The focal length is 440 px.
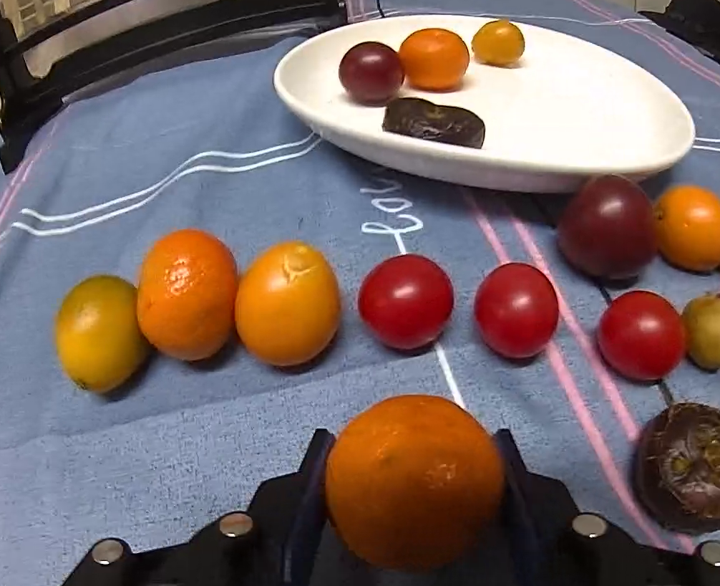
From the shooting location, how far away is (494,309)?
129 mm

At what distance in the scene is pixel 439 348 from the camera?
144 millimetres

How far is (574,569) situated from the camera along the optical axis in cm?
6.0

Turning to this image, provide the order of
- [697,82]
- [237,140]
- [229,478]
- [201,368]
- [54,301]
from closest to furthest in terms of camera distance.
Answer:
[229,478]
[201,368]
[54,301]
[237,140]
[697,82]

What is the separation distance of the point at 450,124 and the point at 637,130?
14.6 cm

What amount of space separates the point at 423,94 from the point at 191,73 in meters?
0.233

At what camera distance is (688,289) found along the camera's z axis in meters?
0.150

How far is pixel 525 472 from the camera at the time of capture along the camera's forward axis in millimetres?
91

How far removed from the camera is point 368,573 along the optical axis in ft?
0.322

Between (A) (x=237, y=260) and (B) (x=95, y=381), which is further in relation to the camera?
(A) (x=237, y=260)

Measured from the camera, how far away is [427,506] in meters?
0.083

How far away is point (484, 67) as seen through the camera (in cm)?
29.8

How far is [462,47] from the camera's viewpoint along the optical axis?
24.9cm

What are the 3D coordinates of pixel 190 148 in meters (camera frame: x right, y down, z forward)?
(-0.107, -0.091, 0.250)

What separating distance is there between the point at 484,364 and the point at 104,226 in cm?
20.2

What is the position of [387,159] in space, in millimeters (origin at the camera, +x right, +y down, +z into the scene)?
(11, -56, 179)

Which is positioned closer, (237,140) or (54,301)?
(54,301)

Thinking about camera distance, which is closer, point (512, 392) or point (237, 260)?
point (512, 392)

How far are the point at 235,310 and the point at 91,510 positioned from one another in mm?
84

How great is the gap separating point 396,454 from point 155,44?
43.3 cm

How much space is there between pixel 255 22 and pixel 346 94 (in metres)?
0.190

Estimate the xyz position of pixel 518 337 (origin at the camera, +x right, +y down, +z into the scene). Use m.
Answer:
(0.048, 0.013, 0.127)

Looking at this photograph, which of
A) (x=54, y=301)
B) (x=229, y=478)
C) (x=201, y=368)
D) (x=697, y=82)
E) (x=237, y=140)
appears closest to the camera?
(x=229, y=478)
